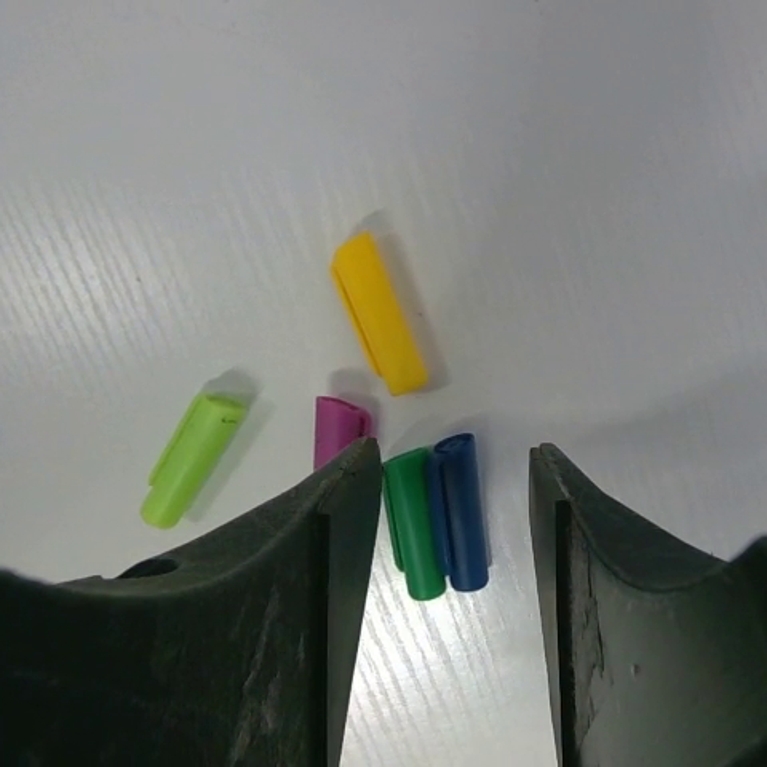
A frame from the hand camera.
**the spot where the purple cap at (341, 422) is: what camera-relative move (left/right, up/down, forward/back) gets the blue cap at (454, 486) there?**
Left: 0.030 metres, then up: 0.015 metres, then forward: 0.011 metres.

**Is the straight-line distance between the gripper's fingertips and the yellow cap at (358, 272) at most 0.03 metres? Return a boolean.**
False

